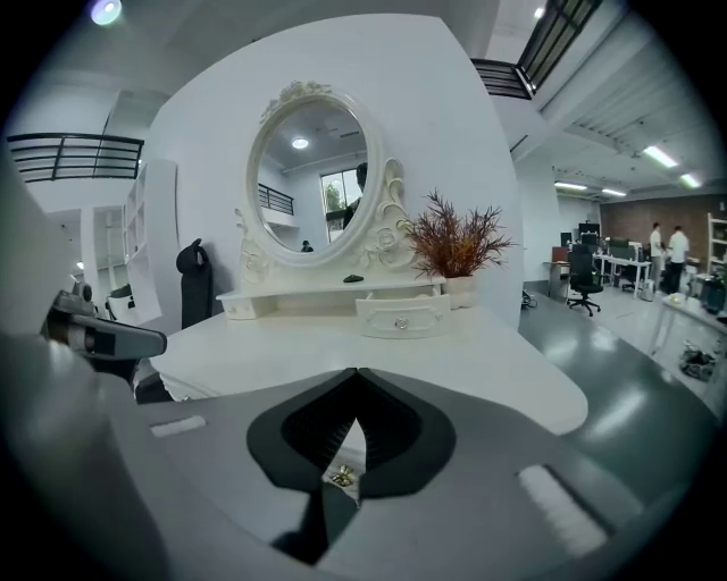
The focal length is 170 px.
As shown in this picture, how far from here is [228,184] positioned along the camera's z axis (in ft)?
1.964

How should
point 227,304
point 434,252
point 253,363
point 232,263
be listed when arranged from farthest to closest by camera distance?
point 232,263 → point 227,304 → point 434,252 → point 253,363

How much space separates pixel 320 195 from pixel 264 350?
0.480 m

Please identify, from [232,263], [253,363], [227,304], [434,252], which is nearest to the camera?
[253,363]

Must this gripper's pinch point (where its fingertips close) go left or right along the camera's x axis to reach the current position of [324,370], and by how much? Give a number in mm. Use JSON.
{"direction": "left", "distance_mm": 55}

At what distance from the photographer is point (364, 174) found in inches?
18.14

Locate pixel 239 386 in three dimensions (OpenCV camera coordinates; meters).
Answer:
(-0.197, 0.157, 0.214)

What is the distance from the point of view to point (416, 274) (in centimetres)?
43.8

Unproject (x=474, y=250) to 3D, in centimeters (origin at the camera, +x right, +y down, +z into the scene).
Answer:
(24.6, -8.2, 33.9)

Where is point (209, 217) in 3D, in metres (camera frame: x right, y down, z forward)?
(-0.819, -0.372, 0.692)

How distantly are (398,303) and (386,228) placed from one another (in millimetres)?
251

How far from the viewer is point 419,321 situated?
0.978ft

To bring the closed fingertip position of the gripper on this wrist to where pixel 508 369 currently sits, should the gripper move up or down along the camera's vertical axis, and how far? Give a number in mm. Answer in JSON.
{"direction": "down", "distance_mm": 61}

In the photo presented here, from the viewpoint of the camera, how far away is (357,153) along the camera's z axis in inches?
17.74

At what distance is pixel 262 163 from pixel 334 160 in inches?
11.89

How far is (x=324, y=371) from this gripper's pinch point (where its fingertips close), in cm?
17.0

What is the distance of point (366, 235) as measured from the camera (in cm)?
48.3

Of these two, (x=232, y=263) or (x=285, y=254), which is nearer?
(x=285, y=254)

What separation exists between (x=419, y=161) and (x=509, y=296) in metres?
0.496

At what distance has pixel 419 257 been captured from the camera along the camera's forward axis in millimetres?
464

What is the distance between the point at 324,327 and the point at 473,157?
2.087 ft

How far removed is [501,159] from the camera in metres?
0.362

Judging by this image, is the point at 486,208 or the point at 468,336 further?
the point at 486,208

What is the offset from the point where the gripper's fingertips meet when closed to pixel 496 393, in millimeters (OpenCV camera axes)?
(166, 74, 48)

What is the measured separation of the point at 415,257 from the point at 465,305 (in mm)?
186

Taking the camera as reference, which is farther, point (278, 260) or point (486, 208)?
point (278, 260)

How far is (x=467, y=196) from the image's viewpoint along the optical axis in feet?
1.344
